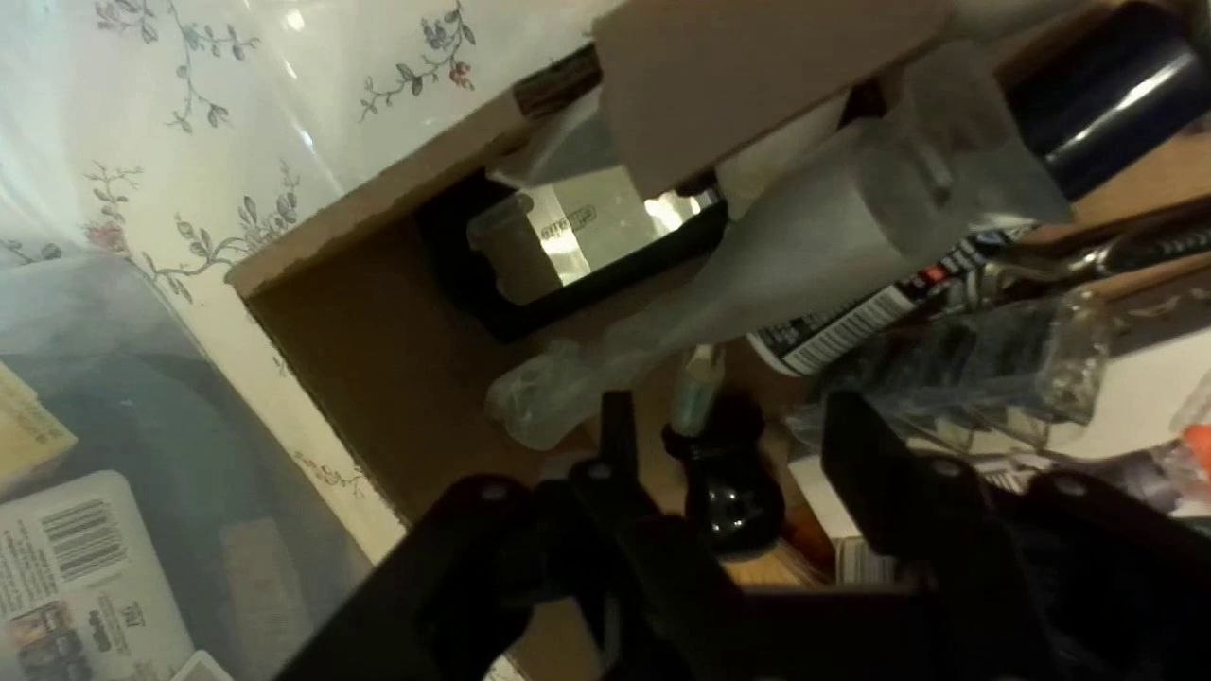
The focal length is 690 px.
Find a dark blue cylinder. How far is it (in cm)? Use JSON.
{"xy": [1106, 99], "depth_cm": 15.5}
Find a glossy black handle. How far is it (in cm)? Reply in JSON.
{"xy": [734, 511], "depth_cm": 23.1}
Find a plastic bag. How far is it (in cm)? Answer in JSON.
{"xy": [805, 237], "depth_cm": 15.9}
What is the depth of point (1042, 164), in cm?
16.0
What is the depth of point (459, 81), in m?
0.233
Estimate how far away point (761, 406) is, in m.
0.242
